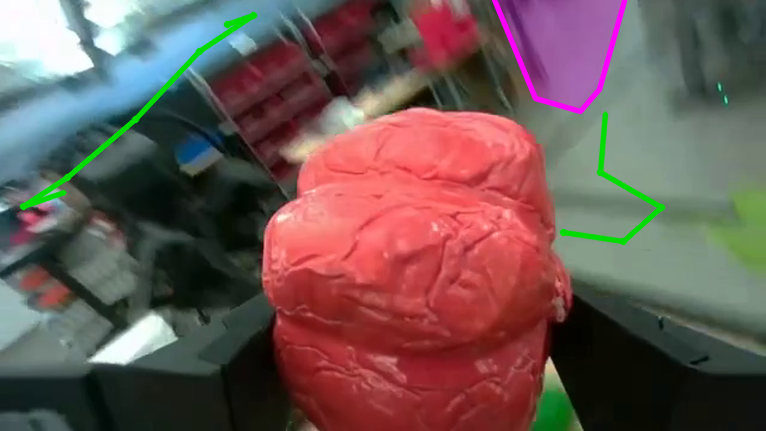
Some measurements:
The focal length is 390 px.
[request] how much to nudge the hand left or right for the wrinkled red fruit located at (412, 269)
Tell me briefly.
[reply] My estimate is 0.6 centimetres left.
